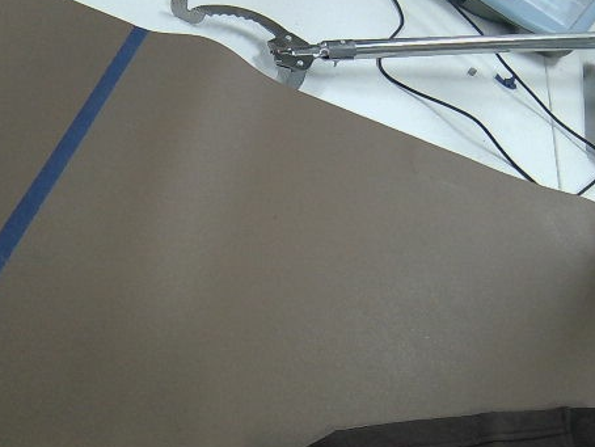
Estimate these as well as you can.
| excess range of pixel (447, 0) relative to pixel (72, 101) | 45 centimetres |
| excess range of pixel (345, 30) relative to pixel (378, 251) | 32 centimetres |
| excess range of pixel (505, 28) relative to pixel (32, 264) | 51 centimetres |
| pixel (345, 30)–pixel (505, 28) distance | 23 centimetres |
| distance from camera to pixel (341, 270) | 34 centimetres |
